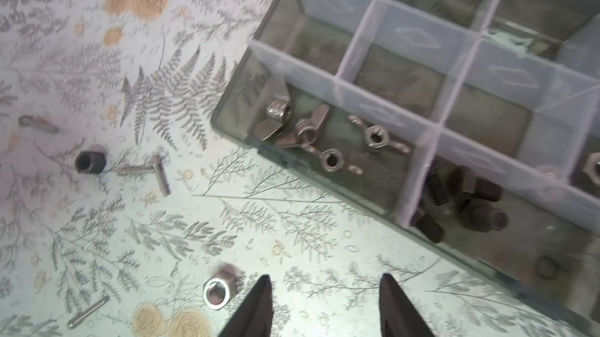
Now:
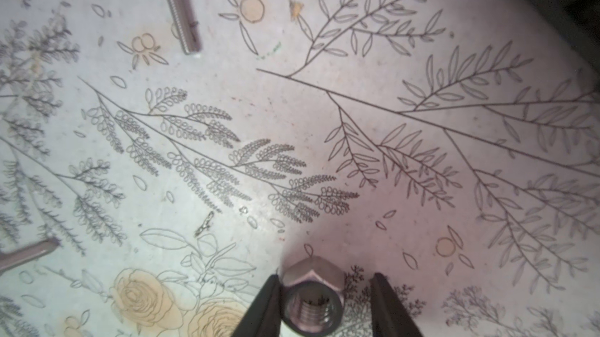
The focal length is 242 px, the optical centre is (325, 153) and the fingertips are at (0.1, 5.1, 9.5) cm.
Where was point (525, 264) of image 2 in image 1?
[311, 249]
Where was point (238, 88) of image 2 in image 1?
[185, 204]
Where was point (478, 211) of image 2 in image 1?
[285, 230]
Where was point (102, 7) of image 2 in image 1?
[135, 187]
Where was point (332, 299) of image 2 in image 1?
[225, 288]
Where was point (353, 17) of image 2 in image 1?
[223, 168]
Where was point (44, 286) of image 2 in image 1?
[99, 326]
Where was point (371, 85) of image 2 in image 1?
[233, 190]
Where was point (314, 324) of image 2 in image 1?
[218, 303]
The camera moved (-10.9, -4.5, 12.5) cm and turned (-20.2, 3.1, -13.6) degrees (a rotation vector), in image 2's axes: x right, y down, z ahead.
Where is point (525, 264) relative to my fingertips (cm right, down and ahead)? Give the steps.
Same point in image 1: (311, 249)
Lens distortion: small
Corrected for the turn = (311, 249) rotated by (20.2, -3.1, 13.6) degrees = (288, 153)
Shift in x = 288 - 525 = -237 px
Pixels from centre = 288 - 325 = -37 px
Depth = (focal length × move right - pixels from centre × move ahead) / shift = (242 × (-10.9) - (-37) × 12.5) / (-237) = (-2637.8 - (-462.5)) / (-237) = -2175.3 / (-237) = 9.2 cm
Right of the camera ≈ 7.7 cm
Down from the camera ≈ 4.0 cm
From the fingertips = (right, down, depth) - fingertips = (7.7, 4.0, 9.2) - (0.1, 5.1, 9.5) = (7.6, -1.1, -0.3) cm
Between the fingers? no
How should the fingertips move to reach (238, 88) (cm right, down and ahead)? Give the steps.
Same point in image 1: (185, 204)
Lens distortion: small
Corrected for the turn = (185, 204) rotated by (20.2, -3.1, 13.6) degrees = (167, 81)
Shift in x = 167 - 238 = -71 px
Pixels from centre = 167 - 325 = -158 px
Depth = (focal length × move right - pixels from centre × move ahead) / shift = (242 × (-10.9) - (-158) × 12.5) / (-71) = (-2637.8 - (-1975)) / (-71) = -662.8 / (-71) = 9.3 cm
Right of the camera ≈ -3.4 cm
Down from the camera ≈ -2.3 cm
From the fingertips = (right, down, depth) - fingertips = (-3.4, -2.3, 9.3) - (0.1, 5.1, 9.5) = (-3.5, -7.4, -0.2) cm
Between the fingers? no
